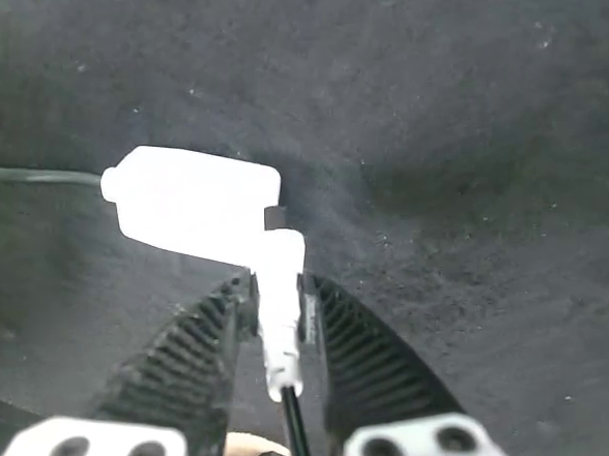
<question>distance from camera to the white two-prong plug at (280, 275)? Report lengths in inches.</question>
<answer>5.0 inches</answer>
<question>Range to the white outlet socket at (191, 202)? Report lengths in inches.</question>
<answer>5.7 inches</answer>
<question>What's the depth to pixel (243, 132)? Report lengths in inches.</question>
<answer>5.8 inches</answer>
